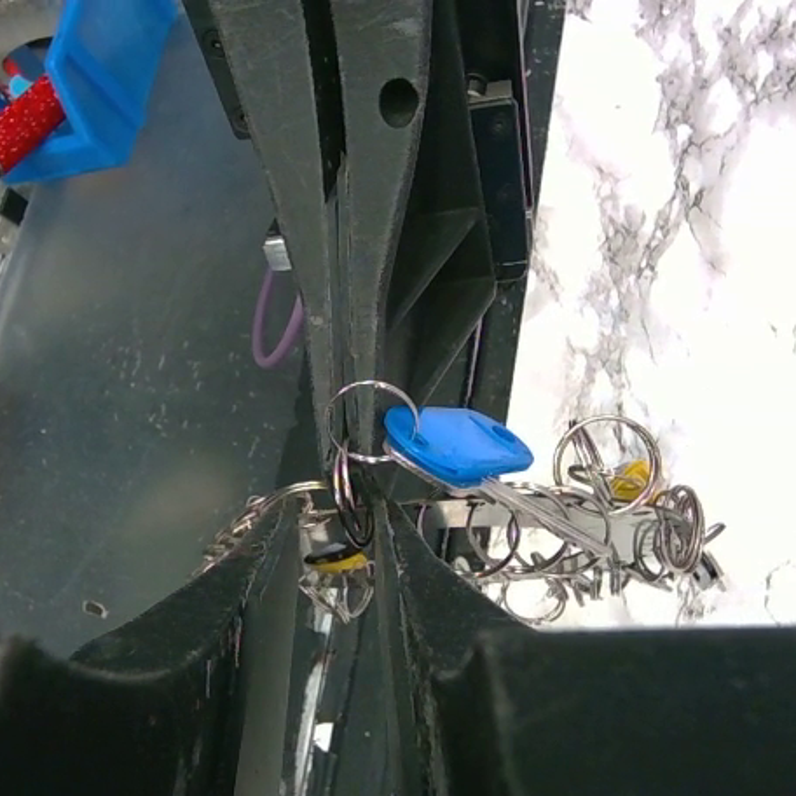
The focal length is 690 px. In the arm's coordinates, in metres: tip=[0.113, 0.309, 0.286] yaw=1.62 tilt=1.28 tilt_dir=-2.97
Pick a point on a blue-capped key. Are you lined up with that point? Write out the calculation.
Blue-capped key: pixel (458, 449)
Spot straight below the gripper: (336, 513)
Offset right in the picture ≈ 0.029 m
Offset up in the picture ≈ 0.011 m
Picture right, in the arm's axes = (cos(yaw), sin(yaw)) = (cos(1.62), sin(1.62)) = (-0.049, 0.999)
Picture up, in the arm's axes = (-sin(yaw), cos(yaw)) = (-0.999, -0.049)
Move = offset right × picture right + offset up × picture up = 0.029 × (-0.049, 0.999) + 0.011 × (-0.999, -0.049) = (-0.012, 0.028) m
Goal = tip + move = (0.113, 0.309) + (-0.012, 0.028) = (0.101, 0.337) m
Distance to move = √((-0.012)² + 0.028²) = 0.030 m
Lined up (within 0.02 m)? 0.030 ≥ 0.02, so no
